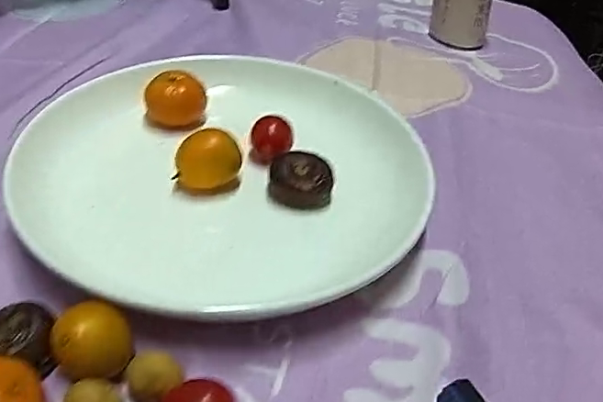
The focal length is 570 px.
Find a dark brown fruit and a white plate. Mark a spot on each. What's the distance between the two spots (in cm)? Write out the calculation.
Dark brown fruit: pixel (301, 180), depth ≈ 32.6 cm
White plate: pixel (90, 221), depth ≈ 32.7 cm
Difference across the image ≈ 12.6 cm
Depth difference = 32.7 - 32.6 = 0.1 cm
Straight-line distance = √(difference across the image² + depth difference²) = √(12.6² + 0.1²) = 12.6 cm
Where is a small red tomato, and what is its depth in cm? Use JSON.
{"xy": [271, 136], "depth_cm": 35.6}
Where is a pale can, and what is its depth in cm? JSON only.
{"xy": [462, 3], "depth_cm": 51.7}
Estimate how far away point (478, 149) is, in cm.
38.9
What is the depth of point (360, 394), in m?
0.245
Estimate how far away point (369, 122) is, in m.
0.377
